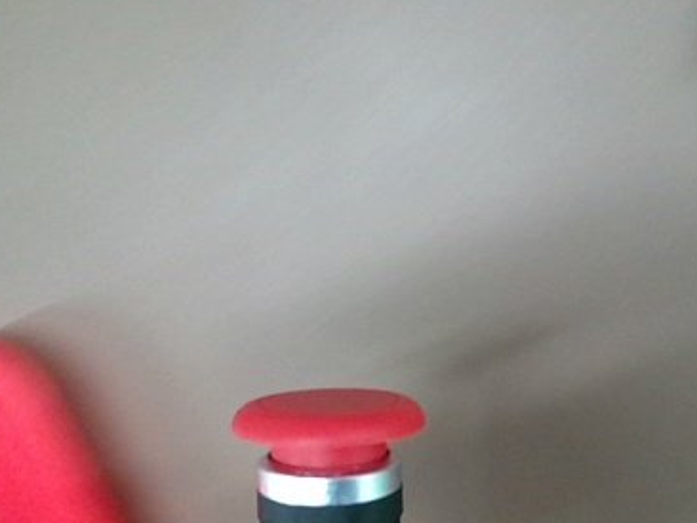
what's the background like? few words plain, blurry grey surface
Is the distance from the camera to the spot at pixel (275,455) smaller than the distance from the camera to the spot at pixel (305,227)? Yes
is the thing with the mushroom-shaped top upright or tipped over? It's upright, with the wide cap at the top.
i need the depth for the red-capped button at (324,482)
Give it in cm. Approximately 12.5 cm
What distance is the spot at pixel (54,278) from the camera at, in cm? Approximately 28.3 cm
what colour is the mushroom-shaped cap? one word Red
